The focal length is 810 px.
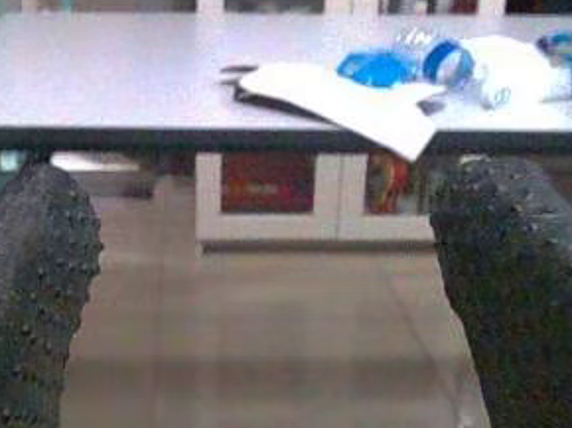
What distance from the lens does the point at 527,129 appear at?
746 mm

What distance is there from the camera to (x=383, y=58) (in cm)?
88.4

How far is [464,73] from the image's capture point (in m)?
0.833

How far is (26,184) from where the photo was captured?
0.094 meters

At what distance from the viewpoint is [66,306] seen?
0.288 feet

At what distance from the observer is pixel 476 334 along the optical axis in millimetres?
99

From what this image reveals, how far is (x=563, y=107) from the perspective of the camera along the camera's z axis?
0.798 m

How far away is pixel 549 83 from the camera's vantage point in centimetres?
82.3

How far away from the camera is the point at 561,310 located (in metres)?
0.078
